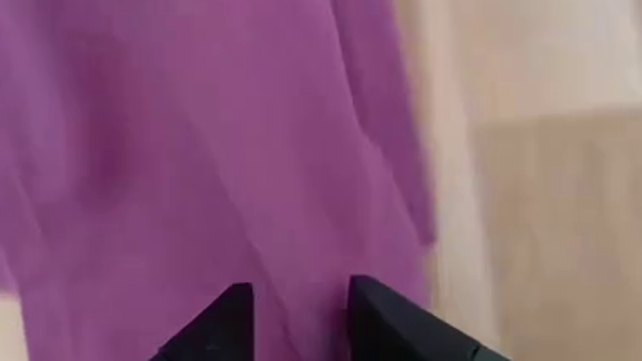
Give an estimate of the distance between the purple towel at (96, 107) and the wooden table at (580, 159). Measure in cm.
Just about 12.8 cm.
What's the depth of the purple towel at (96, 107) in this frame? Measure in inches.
Looks like 5.9 in.
